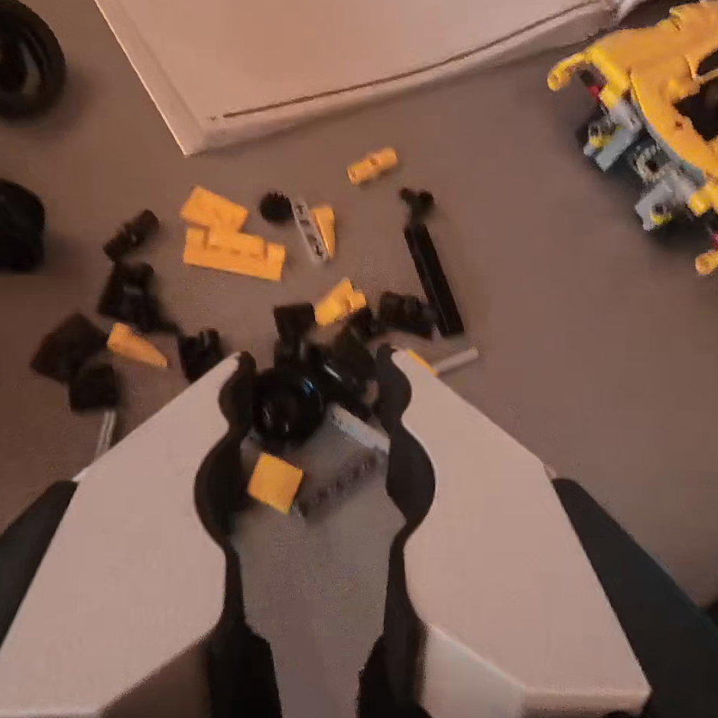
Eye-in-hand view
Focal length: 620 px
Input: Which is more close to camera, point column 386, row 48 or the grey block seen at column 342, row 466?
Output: the grey block seen at column 342, row 466
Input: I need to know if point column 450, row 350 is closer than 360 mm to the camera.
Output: yes
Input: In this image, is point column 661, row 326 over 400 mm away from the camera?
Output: no
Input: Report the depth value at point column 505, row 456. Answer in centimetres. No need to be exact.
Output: approximately 10 cm
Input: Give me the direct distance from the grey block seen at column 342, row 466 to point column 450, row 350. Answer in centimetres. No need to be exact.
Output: approximately 7 cm
